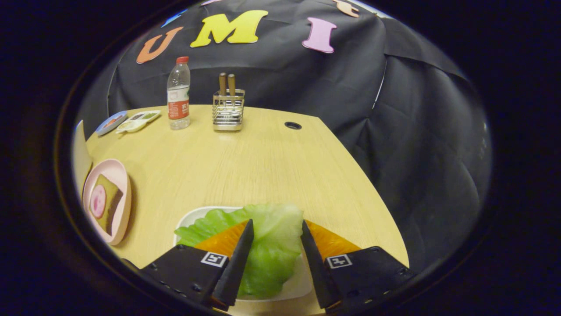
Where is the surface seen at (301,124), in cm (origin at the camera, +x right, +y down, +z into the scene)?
(6.3, -15.4, 51.0)

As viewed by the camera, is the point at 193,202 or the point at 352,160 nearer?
the point at 193,202

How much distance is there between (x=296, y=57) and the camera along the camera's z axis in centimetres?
47.9

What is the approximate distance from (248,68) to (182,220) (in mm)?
676

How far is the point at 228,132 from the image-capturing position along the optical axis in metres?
0.356

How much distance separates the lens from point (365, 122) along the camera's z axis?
0.676 metres

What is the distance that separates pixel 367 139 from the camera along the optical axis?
66.5 centimetres

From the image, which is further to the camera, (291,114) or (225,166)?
(291,114)

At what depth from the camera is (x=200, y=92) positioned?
0.513 meters

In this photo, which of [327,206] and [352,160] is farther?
[352,160]

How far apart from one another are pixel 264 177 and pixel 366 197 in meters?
0.216

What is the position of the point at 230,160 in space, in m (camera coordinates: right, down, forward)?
(-0.107, 0.000, 0.266)

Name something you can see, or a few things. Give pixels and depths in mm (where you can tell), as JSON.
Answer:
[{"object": "plastic water bottle", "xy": [179, 95]}, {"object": "pink plate", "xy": [120, 175]}, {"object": "pale wooden table", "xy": [262, 166], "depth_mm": 271}, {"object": "metal wire holder", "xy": [228, 111]}, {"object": "small white dish", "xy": [138, 121]}, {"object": "blue dish", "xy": [110, 122]}]

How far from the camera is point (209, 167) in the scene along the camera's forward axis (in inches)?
9.24

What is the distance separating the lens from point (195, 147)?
27.3 centimetres

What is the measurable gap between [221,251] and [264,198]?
13.7 cm

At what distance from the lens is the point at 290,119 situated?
532mm

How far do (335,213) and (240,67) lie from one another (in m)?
0.706
